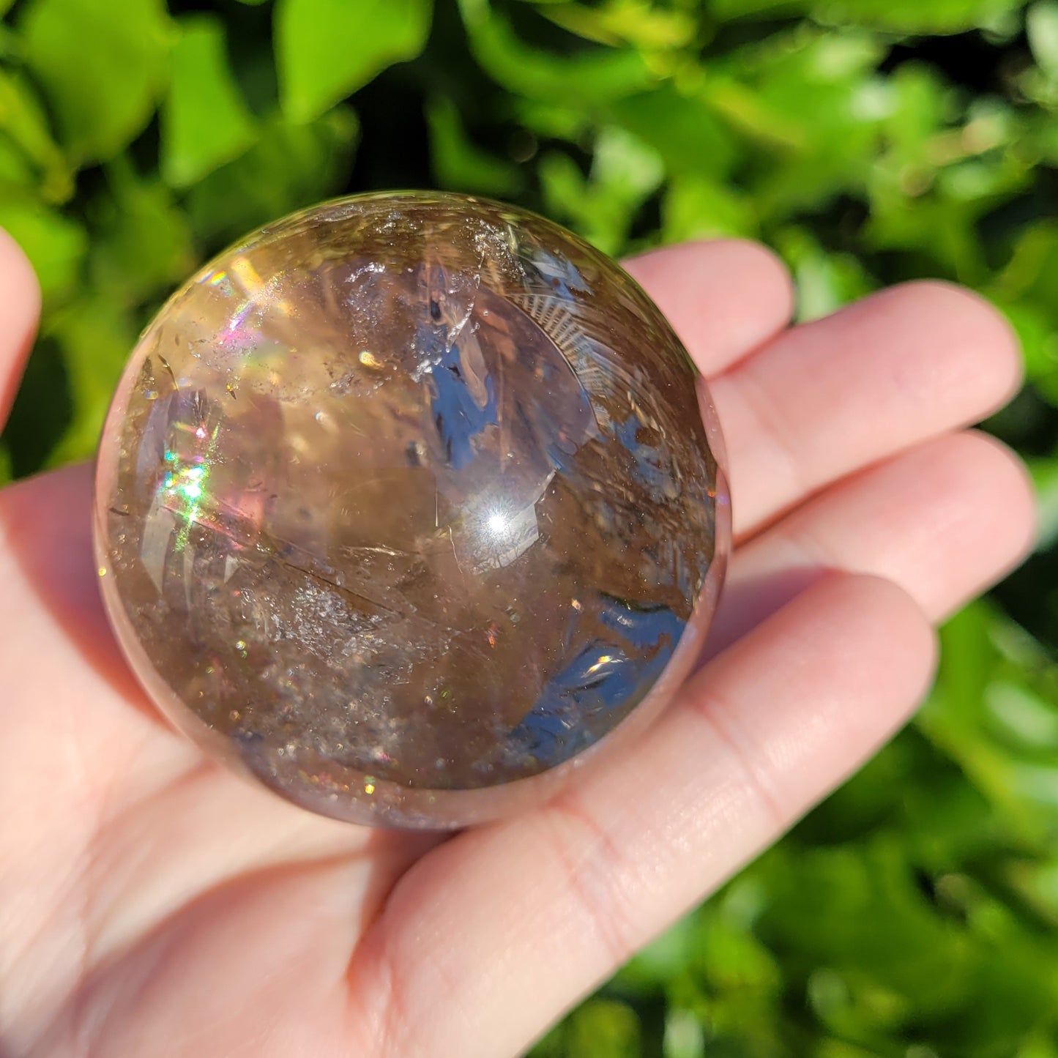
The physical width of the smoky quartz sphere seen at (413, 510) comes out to 5.5 centimeters.
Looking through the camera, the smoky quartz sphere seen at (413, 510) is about 13.6 centimeters away.
